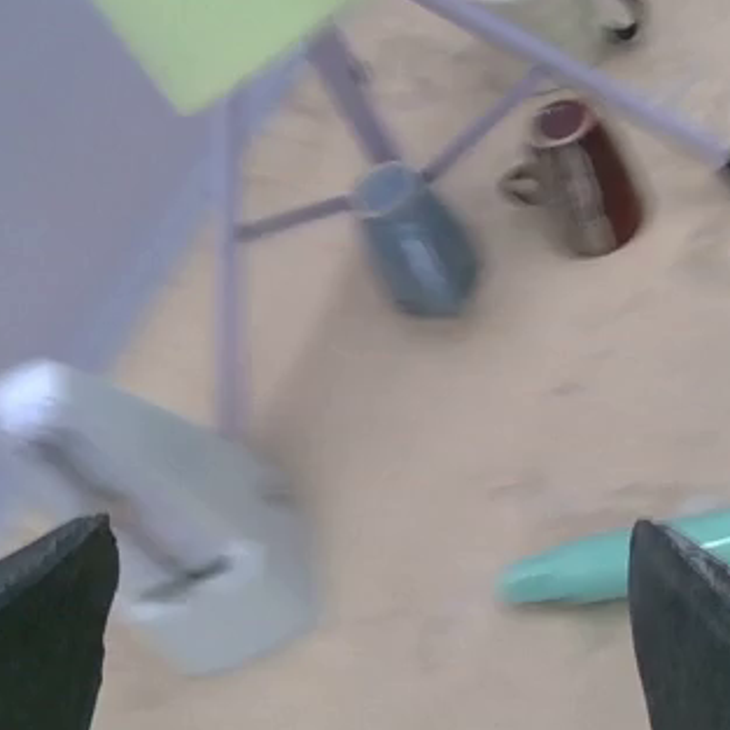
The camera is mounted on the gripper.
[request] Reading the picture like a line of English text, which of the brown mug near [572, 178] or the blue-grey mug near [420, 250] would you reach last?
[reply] the brown mug
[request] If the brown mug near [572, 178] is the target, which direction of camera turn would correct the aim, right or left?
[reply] right
